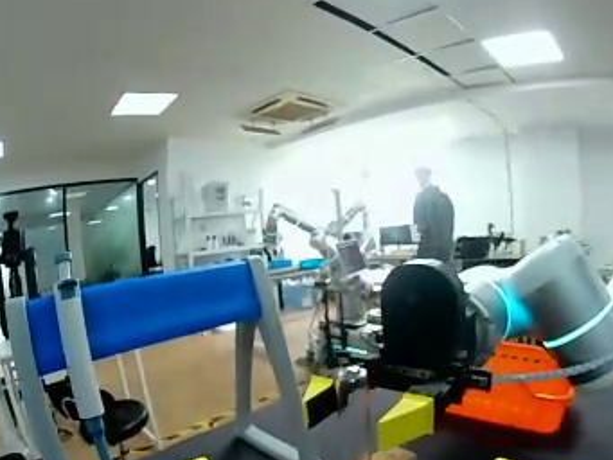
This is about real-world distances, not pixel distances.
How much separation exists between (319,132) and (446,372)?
5051mm

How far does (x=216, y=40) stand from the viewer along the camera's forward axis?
2.66 meters

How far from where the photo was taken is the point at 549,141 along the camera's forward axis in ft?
14.32

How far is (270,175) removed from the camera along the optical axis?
5839mm

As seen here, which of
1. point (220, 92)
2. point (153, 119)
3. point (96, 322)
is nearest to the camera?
point (96, 322)

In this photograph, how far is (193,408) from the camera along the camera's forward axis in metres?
2.31

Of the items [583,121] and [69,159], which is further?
[69,159]

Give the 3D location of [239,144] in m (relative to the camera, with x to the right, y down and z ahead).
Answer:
(-0.984, -1.292, 5.535)

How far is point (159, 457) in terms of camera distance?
455 mm

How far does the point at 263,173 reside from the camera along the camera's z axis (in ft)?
18.90

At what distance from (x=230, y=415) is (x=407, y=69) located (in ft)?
10.80

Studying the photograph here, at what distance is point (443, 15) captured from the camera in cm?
233.6

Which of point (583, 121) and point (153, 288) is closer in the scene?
point (153, 288)

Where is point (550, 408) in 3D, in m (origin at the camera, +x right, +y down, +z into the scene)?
(0.336, 0.230, 0.403)

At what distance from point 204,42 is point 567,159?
444.9cm

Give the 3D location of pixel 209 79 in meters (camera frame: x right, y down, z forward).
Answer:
(-0.928, -1.467, 3.377)

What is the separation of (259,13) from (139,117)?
7.265 feet

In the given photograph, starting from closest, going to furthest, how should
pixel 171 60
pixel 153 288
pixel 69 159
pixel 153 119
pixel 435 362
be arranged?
pixel 435 362
pixel 153 288
pixel 171 60
pixel 153 119
pixel 69 159

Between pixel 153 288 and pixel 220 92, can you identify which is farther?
pixel 220 92

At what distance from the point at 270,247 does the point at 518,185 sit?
3583mm

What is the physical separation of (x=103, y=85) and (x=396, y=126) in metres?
3.61

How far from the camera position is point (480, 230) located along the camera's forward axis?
5.13 meters

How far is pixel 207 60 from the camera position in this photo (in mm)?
2969
